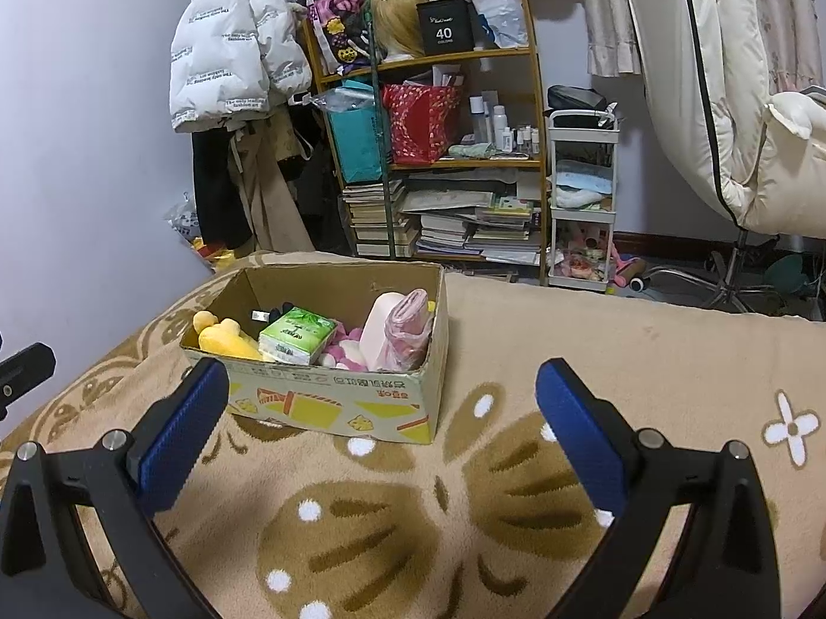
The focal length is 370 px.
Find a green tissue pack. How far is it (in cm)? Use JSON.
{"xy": [297, 333], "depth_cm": 33.9}
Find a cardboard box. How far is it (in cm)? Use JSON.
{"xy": [336, 404], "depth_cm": 29.9}
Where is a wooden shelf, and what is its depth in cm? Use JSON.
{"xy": [432, 62], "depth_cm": 95.7}
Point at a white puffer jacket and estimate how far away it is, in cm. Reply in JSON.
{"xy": [229, 40], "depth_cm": 84.4}
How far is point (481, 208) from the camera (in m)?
1.12
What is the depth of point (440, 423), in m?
0.33
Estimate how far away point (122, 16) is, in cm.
92.8
